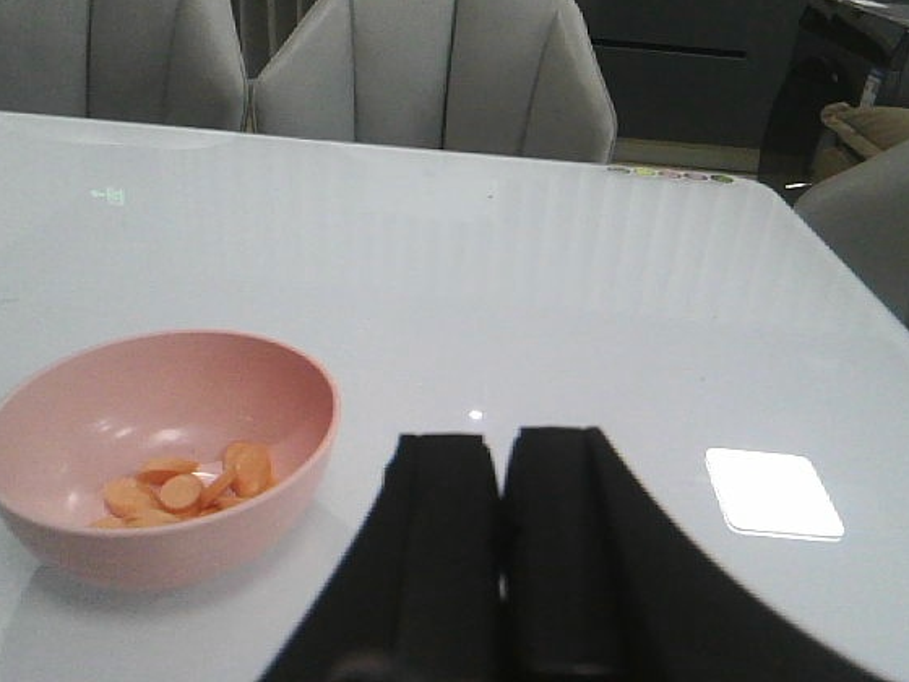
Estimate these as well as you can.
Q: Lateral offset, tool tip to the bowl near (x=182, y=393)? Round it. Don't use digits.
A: Fourteen centimetres to the left.
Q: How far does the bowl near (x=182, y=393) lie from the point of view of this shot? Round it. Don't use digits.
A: Thirty-seven centimetres.
